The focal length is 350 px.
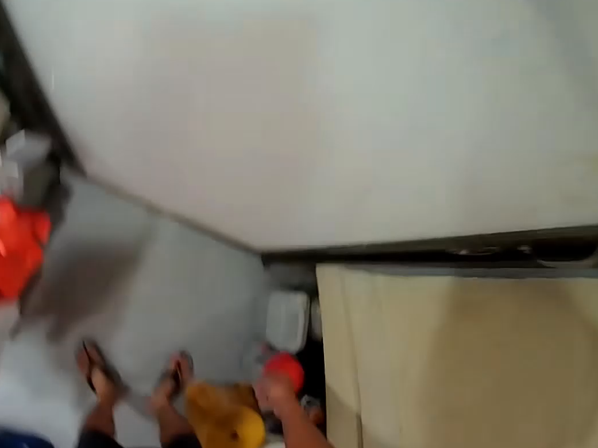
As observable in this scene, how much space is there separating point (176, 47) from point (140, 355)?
1.05 meters

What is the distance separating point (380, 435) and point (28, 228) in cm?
82.2

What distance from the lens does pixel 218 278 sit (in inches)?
53.00

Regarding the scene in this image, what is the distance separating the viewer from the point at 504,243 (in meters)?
0.45

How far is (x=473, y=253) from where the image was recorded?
0.51 m

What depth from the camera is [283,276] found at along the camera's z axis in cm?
145.2

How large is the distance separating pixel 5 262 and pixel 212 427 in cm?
89.3

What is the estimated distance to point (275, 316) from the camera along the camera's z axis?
3.863ft

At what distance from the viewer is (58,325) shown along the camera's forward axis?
3.403 feet

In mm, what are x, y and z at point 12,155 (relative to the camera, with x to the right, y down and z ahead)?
(-567, -152, 532)

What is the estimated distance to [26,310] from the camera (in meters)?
0.96

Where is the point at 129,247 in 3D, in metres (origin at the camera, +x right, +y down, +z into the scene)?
(-0.605, 0.085, 1.167)

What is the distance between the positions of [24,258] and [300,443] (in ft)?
2.26

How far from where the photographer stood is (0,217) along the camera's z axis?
511mm

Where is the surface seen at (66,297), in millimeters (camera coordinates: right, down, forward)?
(-830, 270, 1059)

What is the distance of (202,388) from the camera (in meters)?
1.20
